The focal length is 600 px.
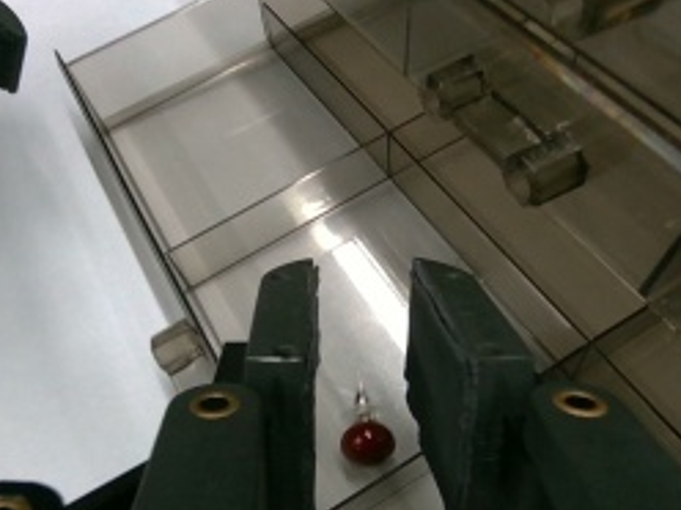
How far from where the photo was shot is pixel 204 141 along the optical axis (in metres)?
0.189

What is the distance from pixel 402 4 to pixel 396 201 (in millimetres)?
56

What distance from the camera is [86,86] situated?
18.1 cm

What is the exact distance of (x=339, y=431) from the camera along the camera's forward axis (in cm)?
13.3

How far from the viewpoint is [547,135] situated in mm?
103

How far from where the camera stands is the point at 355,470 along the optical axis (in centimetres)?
12.8

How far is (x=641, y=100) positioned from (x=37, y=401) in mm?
142

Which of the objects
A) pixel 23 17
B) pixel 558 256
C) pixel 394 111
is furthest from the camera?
pixel 23 17

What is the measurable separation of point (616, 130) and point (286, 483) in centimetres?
7.0

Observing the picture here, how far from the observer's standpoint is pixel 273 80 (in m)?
0.203

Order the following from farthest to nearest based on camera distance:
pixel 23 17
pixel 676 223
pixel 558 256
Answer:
pixel 23 17 > pixel 558 256 > pixel 676 223

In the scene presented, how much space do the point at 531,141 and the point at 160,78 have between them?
13.3cm

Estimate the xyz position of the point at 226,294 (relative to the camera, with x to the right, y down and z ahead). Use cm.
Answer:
(-3.0, 1.1, 15.6)

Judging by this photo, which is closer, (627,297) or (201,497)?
(201,497)

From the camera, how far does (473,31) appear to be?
11.1 cm

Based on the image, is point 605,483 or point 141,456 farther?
point 141,456

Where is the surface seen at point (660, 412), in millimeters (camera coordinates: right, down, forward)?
(61, 30, 115)

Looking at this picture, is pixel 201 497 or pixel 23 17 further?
pixel 23 17

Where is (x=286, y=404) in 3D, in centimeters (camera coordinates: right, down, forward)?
(-0.6, 1.8, 7.0)

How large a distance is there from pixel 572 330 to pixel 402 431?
1.68 inches

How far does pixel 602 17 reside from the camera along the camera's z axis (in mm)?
76

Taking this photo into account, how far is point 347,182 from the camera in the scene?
0.174 m
